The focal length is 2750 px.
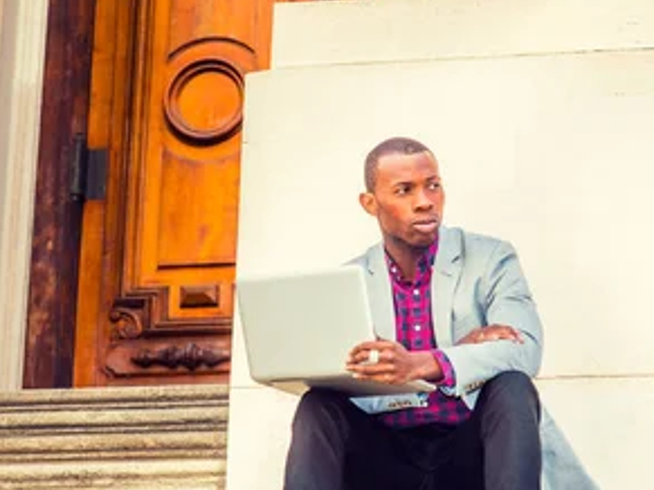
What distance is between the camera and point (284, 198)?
712cm

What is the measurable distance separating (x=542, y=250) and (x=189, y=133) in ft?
14.6

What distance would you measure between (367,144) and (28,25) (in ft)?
14.7

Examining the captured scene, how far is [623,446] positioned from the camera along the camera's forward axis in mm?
6662

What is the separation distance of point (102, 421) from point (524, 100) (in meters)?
1.71

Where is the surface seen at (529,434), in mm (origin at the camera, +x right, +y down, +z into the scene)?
(437, 410, 5934)

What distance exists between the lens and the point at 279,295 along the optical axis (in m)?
5.97

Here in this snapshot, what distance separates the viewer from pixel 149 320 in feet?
36.2

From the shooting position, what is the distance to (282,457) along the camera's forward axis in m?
6.85

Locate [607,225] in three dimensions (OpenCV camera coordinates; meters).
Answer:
(0.70, -0.05, 6.89)

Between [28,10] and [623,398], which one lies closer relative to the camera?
[623,398]

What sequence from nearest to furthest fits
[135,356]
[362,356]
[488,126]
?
[362,356] → [488,126] → [135,356]

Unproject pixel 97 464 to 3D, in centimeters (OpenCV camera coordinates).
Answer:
(-64, 61, 760)

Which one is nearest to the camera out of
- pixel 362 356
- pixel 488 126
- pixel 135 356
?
pixel 362 356

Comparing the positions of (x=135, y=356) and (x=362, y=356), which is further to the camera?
(x=135, y=356)

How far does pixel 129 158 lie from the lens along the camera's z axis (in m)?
11.3

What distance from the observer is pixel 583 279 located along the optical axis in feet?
22.5

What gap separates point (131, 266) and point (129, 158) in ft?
1.55

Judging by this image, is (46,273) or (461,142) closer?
(461,142)

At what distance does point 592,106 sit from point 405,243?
30.9 inches

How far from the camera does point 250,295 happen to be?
6001 millimetres

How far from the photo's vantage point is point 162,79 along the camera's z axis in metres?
11.3

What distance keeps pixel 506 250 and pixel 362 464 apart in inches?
25.5
